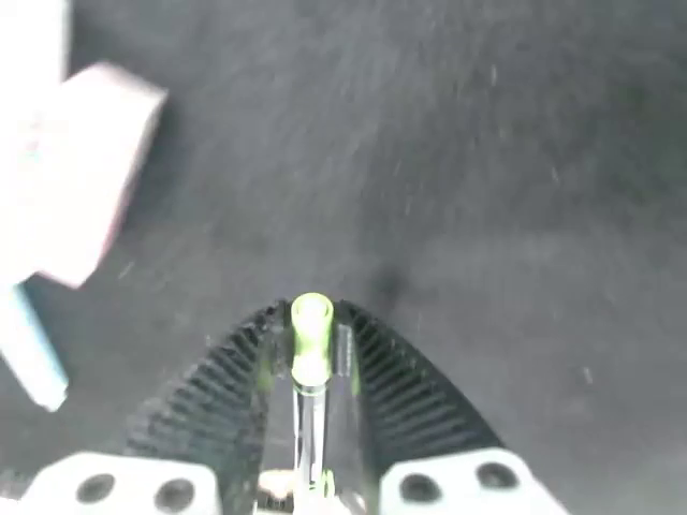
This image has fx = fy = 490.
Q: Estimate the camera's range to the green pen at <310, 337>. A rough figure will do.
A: about 122mm
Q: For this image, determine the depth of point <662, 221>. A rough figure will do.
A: about 120mm
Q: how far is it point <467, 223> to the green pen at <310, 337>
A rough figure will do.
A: about 50mm
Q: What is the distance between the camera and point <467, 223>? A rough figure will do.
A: about 127mm
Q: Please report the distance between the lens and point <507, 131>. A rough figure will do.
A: about 108mm
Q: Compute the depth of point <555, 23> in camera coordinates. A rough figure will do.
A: about 92mm
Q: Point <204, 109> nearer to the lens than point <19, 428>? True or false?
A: true
